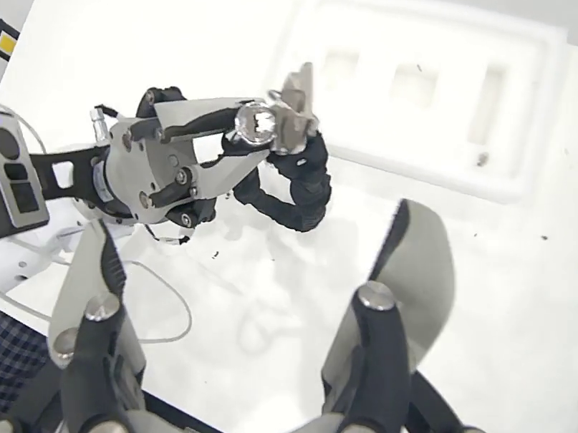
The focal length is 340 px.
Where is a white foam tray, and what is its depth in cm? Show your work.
Position in the image: (437, 93)
Edge pixels: (392, 171), (434, 1)
Span in pixels = √((434 - 392)² + (171 - 1)²) = 175 px
Real span ≈ 21.2 cm
Distance = focal length × real span / span in pixels = 340 × 21.2 / 175 = 41.2 cm
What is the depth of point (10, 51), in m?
1.290
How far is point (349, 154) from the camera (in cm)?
42.0
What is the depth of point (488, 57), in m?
0.383
